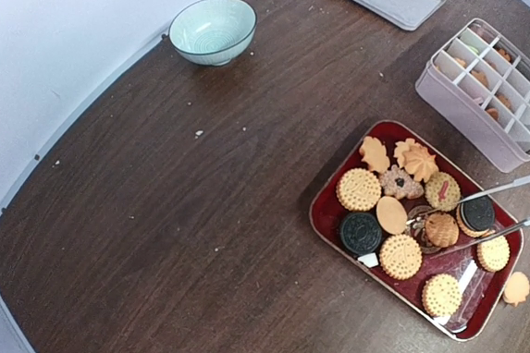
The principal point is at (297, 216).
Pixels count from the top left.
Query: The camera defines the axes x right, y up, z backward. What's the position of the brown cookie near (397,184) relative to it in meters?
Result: [0.111, 0.036, -0.332]
